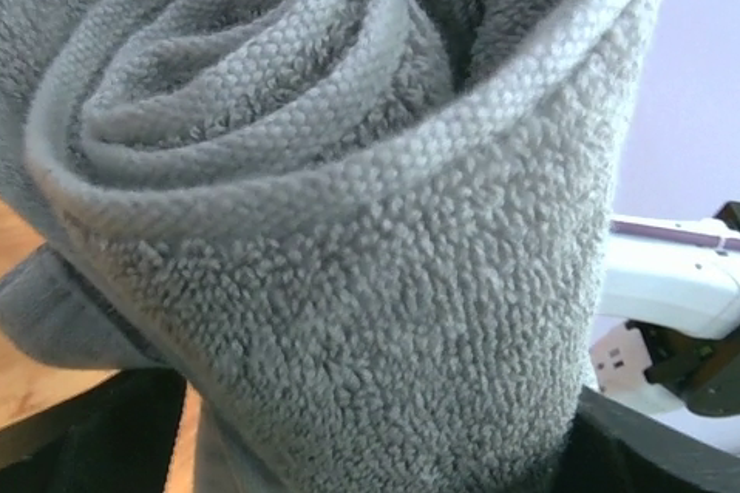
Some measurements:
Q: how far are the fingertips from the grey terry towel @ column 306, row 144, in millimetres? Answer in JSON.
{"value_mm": 86}
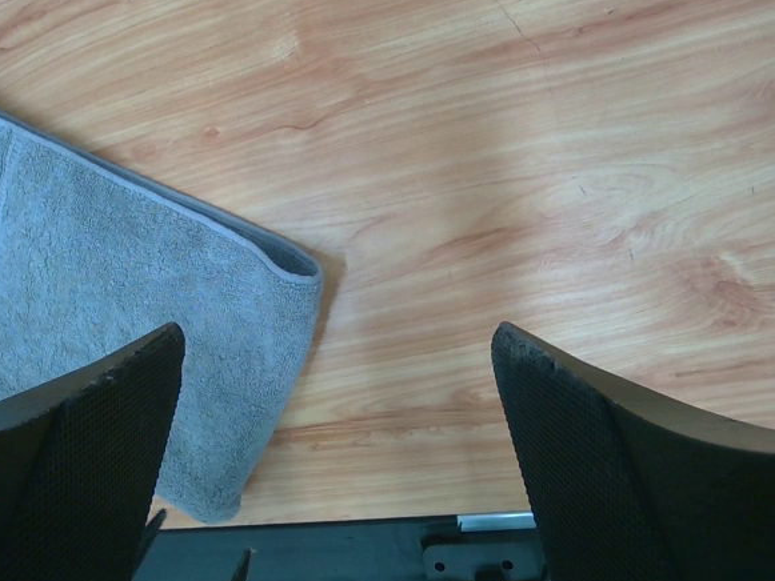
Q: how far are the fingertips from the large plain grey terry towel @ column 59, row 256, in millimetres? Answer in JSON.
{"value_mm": 261}
